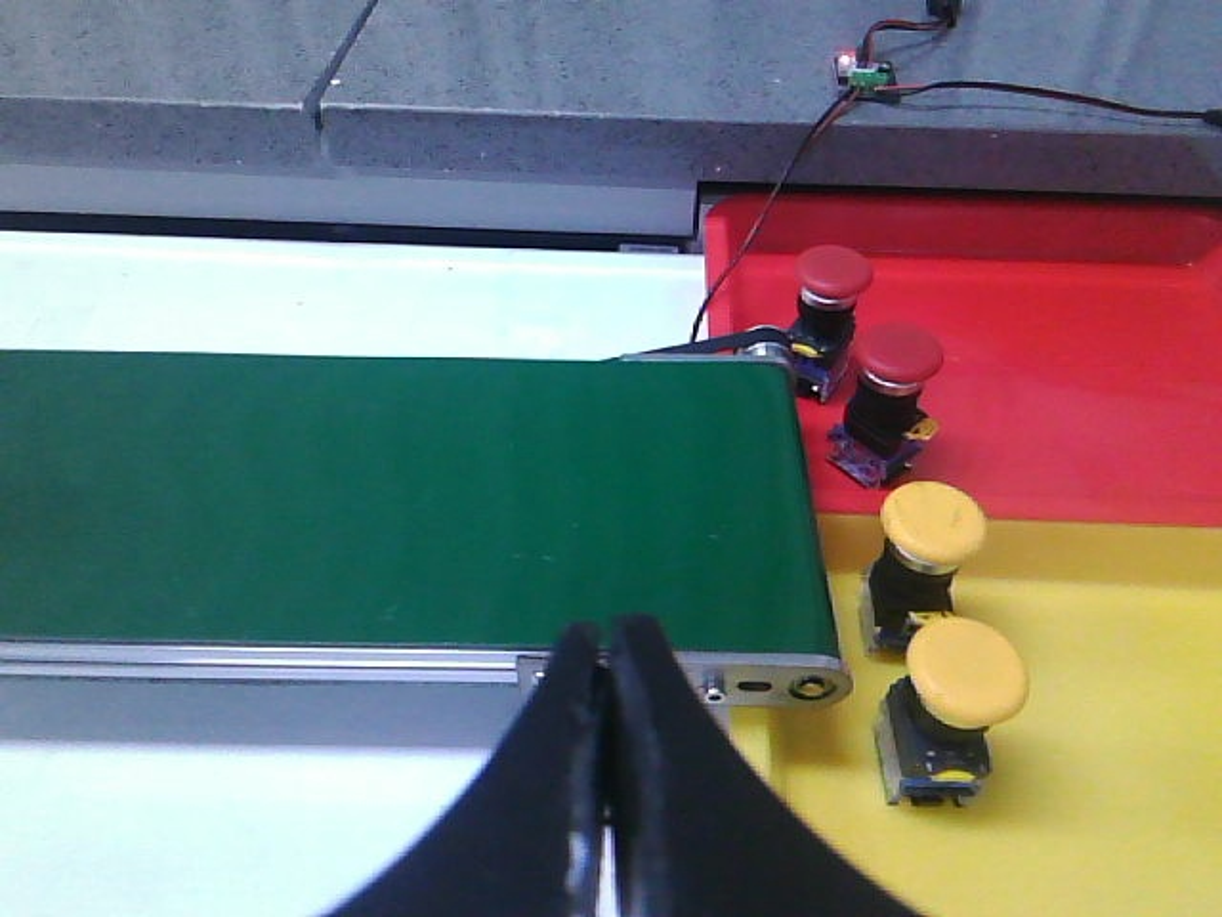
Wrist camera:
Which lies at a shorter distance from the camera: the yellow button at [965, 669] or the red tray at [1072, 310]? yellow button
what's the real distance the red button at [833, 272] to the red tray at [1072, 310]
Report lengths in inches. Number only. 7.5
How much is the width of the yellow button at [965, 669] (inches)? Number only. 1.4
